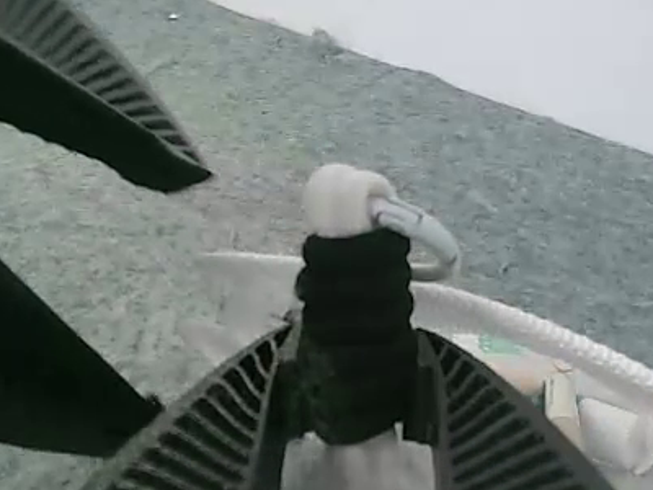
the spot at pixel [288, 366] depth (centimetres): 12.4
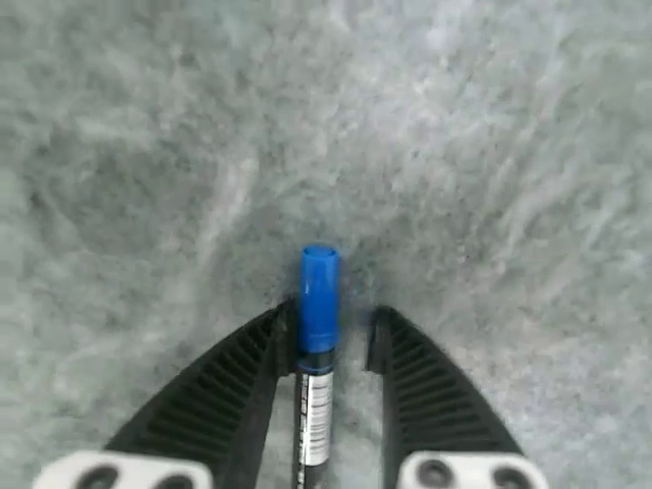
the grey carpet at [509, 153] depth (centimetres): 10.7
